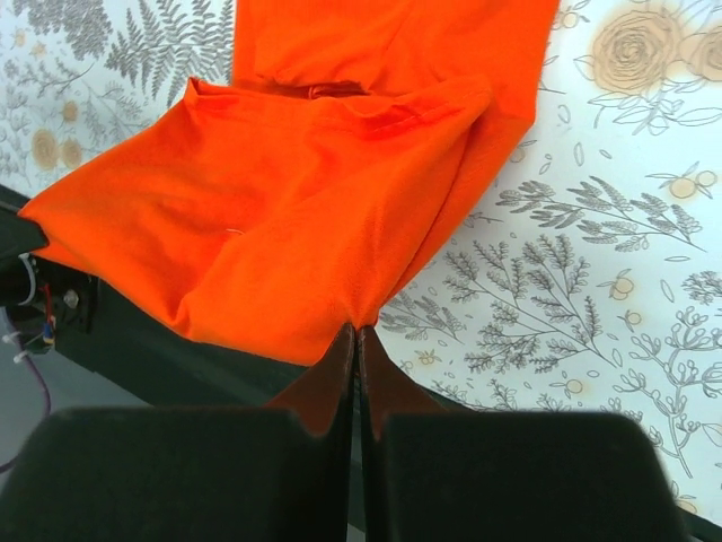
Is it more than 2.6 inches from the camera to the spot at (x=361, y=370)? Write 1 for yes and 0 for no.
1
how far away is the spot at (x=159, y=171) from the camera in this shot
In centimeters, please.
25.0 centimeters
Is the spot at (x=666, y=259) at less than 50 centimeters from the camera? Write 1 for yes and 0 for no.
1
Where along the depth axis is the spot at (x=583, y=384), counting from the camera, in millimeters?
273 millimeters
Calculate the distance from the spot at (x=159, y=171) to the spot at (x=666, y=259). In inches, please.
11.4 inches
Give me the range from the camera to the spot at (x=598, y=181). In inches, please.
9.9 inches
